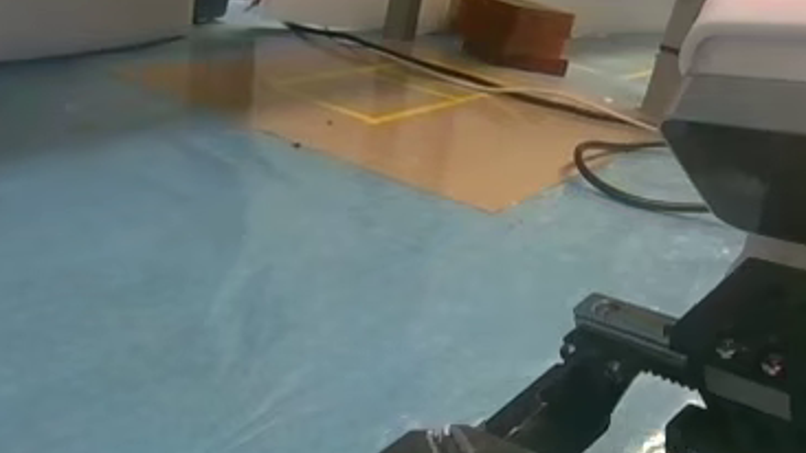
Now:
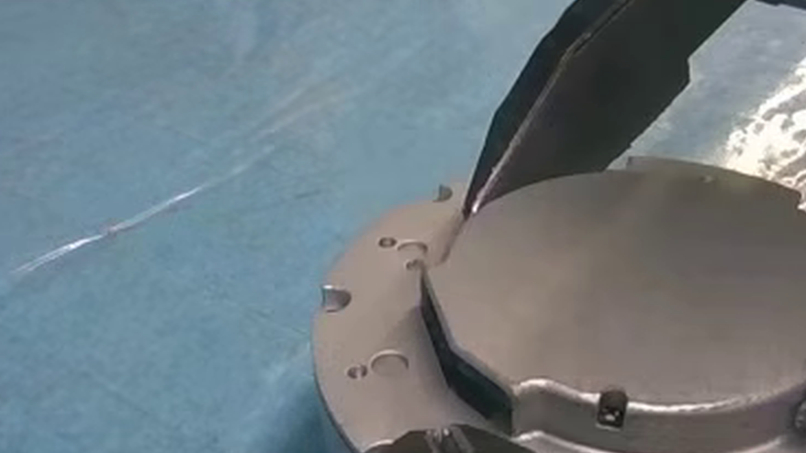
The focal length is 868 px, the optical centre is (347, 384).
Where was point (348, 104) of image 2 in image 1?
[307, 419]
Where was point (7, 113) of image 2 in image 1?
[30, 407]
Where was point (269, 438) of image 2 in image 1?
out of view
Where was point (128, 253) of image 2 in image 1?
out of view
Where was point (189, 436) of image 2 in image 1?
out of view
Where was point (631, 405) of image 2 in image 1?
out of view
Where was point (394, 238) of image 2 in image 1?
out of view
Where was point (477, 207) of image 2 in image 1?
out of view
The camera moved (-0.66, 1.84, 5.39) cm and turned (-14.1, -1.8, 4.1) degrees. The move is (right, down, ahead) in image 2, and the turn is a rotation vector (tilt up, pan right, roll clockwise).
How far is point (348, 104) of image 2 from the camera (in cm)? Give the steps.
Match in image 1: (307, 419)
Lens distortion: small
Corrected for the turn = (307, 419) rotated by (14.1, 1.8, -4.1) degrees = (329, 205)
Disparity in y = 205 - 104 = 101 px
Pixels from centre = 205 - 384 = -179 px
Depth = (focal length * move down - pixels from centre * move ahead) / disparity = (868 * 1.84 - (-179) * 5.39) / 101 = (1597.12 - (-964.81)) / 101 = 2561.93 / 101 = 25.4 cm
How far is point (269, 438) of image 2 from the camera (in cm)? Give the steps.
Match in image 1: out of view, so can't triangulate
Depth ≈ 15.5 cm
